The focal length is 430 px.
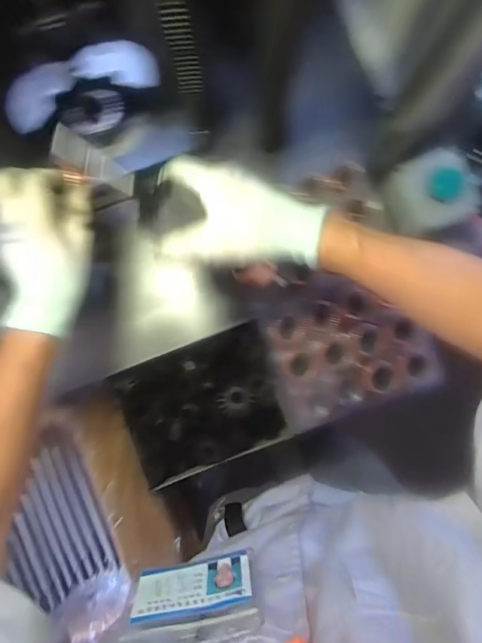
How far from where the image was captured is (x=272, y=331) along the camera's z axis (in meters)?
0.53

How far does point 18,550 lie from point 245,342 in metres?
0.46

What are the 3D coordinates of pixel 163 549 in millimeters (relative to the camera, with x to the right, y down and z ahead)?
(-108, 315, 591)

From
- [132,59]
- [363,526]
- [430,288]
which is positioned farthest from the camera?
[132,59]

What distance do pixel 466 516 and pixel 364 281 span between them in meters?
0.18

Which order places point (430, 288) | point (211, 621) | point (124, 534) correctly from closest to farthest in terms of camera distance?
1. point (211, 621)
2. point (430, 288)
3. point (124, 534)

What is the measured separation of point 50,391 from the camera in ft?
1.80

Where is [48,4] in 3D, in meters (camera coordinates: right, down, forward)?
(-0.215, -0.354, 0.478)

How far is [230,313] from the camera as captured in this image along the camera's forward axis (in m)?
0.57

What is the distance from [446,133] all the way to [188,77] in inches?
13.96

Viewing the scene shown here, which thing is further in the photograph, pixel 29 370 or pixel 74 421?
pixel 74 421

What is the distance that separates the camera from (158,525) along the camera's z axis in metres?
0.60

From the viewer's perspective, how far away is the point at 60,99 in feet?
1.59

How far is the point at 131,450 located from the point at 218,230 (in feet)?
1.22

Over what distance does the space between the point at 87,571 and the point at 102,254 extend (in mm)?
471

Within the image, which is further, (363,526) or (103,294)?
(103,294)

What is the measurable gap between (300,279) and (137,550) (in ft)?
1.37

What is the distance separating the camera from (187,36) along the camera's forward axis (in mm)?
371

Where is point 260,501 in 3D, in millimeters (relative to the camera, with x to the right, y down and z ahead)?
(27, 247, 587)

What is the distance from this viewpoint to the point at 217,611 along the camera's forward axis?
0.984ft

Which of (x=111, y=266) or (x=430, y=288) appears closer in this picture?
(x=430, y=288)

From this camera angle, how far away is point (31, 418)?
385mm

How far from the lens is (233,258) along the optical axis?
34.9 cm
